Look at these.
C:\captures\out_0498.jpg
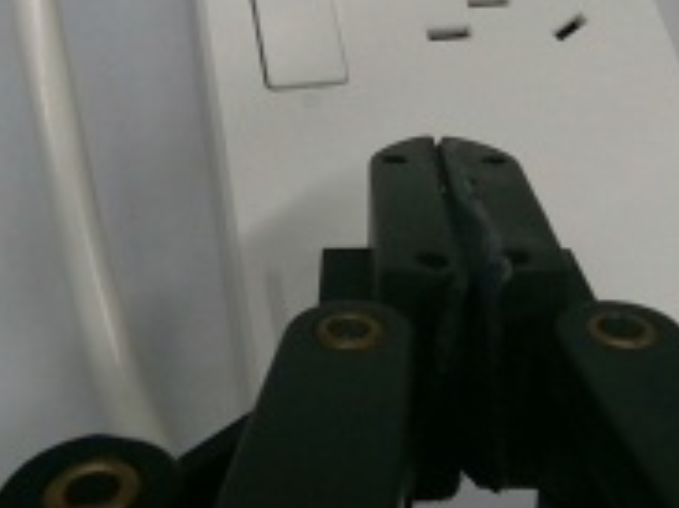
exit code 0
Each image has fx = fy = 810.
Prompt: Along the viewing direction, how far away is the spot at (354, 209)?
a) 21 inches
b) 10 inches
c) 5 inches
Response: c

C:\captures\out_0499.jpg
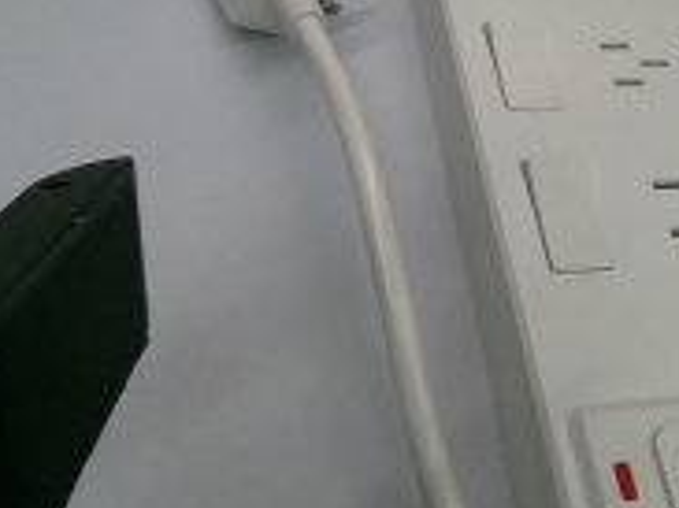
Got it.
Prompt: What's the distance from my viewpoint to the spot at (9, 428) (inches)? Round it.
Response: 3 inches

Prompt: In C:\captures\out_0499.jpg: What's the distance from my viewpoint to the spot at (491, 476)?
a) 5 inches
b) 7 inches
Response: b

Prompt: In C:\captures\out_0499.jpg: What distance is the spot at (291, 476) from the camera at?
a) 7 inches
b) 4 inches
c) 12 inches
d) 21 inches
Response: a

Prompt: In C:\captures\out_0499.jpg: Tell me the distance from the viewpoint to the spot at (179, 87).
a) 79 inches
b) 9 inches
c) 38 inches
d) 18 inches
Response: b

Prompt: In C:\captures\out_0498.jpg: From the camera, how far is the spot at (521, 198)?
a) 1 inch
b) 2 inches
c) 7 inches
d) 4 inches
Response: d

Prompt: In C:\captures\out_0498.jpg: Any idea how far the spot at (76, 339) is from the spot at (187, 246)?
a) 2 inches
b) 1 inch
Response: b

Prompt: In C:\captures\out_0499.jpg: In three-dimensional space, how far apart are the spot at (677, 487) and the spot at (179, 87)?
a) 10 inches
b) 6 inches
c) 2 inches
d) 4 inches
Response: b

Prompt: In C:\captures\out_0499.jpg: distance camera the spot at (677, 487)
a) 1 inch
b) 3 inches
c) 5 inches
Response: c

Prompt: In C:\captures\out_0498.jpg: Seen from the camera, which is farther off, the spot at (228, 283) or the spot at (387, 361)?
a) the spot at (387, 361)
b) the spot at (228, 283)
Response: b

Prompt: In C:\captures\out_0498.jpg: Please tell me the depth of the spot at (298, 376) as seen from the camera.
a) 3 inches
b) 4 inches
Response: a

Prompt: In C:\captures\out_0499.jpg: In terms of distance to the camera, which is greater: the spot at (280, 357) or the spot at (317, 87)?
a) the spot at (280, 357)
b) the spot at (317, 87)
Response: b

